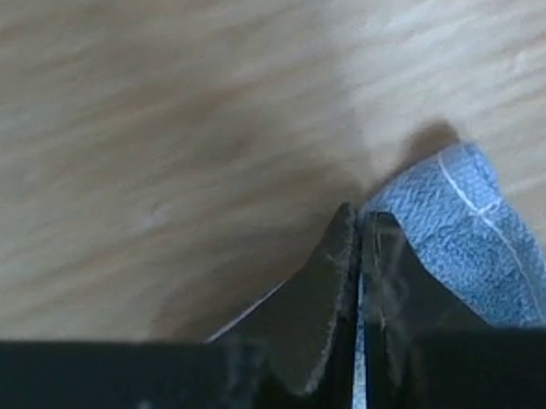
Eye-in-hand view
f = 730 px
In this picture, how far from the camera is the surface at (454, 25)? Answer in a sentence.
I'd say 13.8cm.
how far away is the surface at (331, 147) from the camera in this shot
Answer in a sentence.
The surface at (331, 147) sits about 14.5cm away.
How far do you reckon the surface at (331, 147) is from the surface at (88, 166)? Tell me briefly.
roughly 4.5cm
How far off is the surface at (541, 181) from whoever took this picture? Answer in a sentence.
The surface at (541, 181) sits about 15.8cm away.
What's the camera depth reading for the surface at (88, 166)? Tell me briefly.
About 13.8cm from the camera.
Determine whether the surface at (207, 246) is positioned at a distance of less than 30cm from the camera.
Yes.
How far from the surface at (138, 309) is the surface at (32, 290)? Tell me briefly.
Close to 2.0cm.
